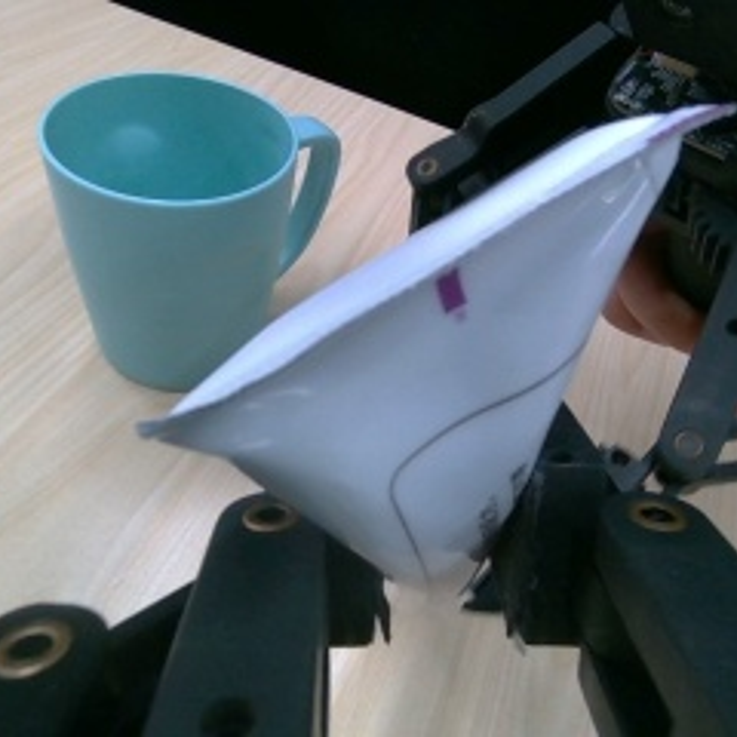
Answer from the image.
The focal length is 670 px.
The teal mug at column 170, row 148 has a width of 9 centimeters.
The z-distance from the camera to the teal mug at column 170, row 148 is 27 centimeters.
